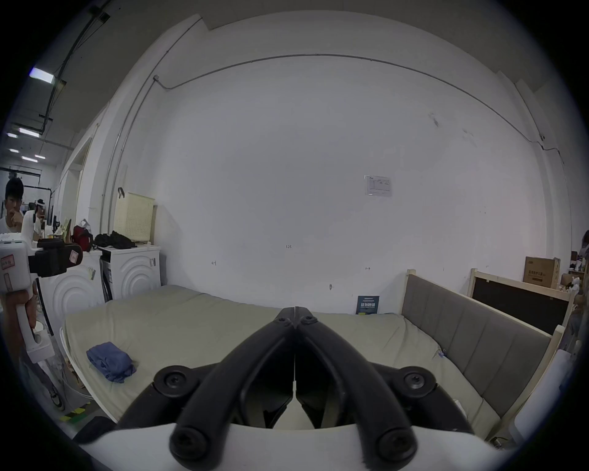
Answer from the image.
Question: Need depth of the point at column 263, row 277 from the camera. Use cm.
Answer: Estimated at 133.4 cm.

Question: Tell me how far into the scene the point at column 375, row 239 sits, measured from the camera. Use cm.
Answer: Looks like 122.1 cm.

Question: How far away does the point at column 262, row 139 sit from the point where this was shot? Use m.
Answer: I'd estimate 1.363 m.

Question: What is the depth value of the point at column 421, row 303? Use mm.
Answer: 831 mm.

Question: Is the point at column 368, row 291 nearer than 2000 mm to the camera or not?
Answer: Yes

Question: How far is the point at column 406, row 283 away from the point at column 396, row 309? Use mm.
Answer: About 249 mm.

